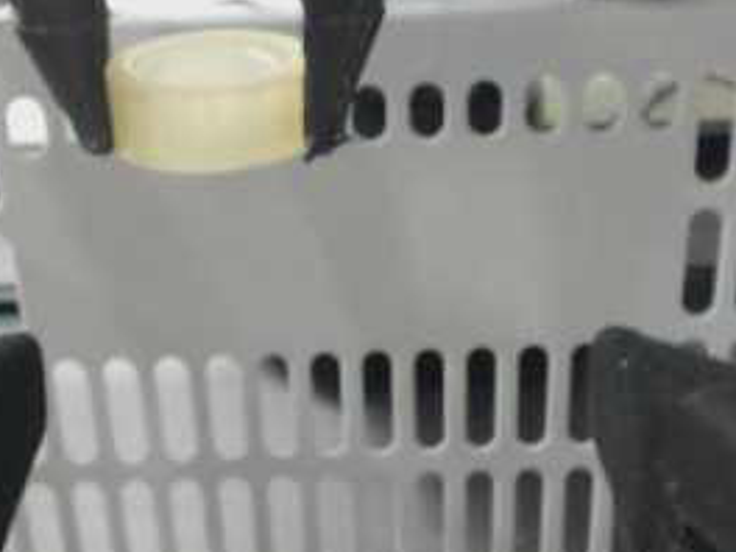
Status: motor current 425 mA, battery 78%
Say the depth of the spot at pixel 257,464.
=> It's roughly 15.8 in from the lens.
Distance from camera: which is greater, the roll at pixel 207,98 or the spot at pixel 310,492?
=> The spot at pixel 310,492, I'd say.
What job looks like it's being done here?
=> Handling a roll of tape by a basket
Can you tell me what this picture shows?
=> A pale yellow roll of tape is held between two dark gripper fingers in front of a light grey plastic surface with rows of slots, like a basket, with more dark fingers at the lower edges.
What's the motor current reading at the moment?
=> The motor current is 425 mA.
